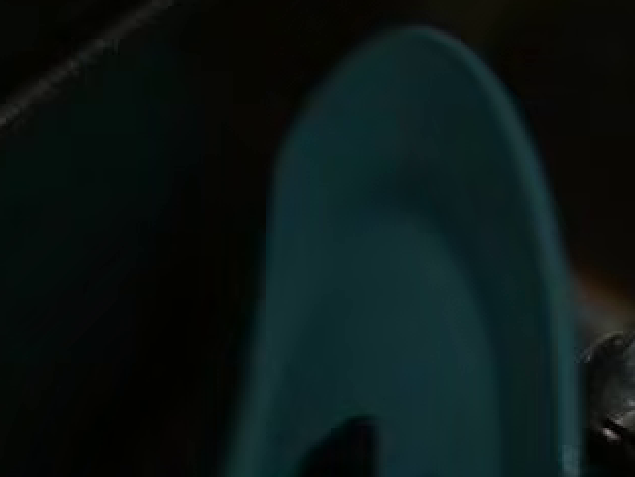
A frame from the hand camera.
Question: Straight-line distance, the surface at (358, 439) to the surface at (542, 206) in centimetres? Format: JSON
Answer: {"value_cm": 4.1}

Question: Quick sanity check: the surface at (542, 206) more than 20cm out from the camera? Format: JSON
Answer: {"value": false}

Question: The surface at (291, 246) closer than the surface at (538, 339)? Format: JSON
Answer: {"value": false}

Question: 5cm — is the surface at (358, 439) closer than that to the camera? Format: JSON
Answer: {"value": false}

